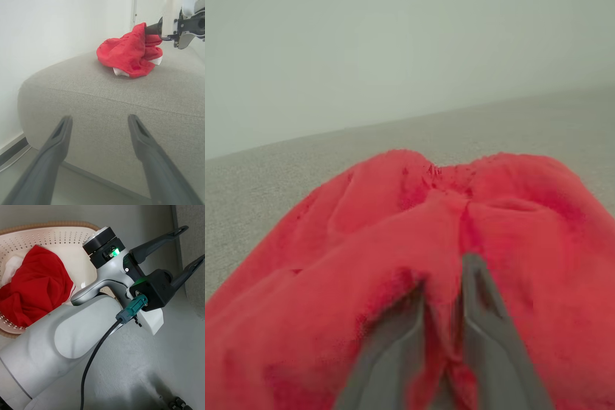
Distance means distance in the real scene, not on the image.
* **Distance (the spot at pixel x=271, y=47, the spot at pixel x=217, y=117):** 11 centimetres
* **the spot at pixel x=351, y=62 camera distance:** 48 centimetres
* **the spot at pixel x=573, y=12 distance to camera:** 52 centimetres
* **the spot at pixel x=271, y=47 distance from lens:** 44 centimetres
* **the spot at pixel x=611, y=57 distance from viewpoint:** 57 centimetres
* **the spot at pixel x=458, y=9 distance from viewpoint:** 48 centimetres
